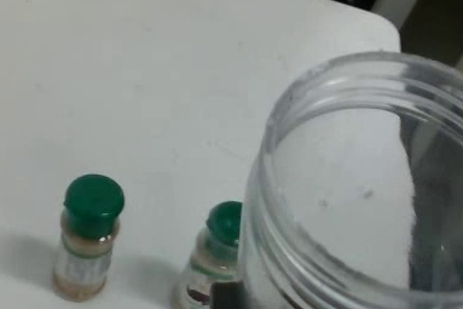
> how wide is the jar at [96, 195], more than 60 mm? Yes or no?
No.
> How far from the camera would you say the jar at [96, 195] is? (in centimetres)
45.3 cm.
